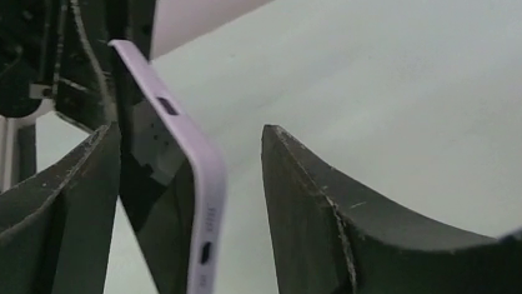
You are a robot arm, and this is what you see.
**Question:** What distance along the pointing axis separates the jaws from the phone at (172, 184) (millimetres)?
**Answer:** 10 millimetres

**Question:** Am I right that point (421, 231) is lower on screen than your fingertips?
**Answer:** yes

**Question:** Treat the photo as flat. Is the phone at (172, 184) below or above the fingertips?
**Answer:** below

